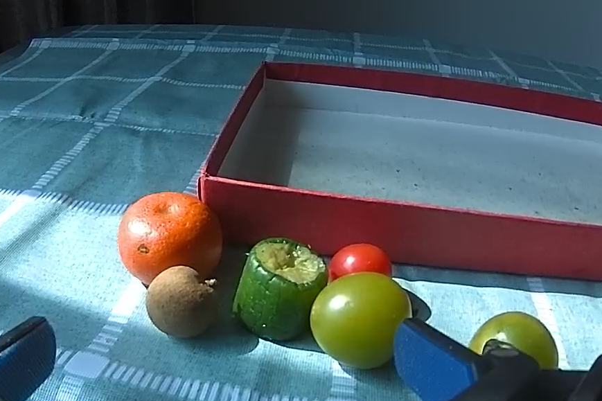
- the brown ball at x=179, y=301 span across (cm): 2.6
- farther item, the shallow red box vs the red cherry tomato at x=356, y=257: shallow red box
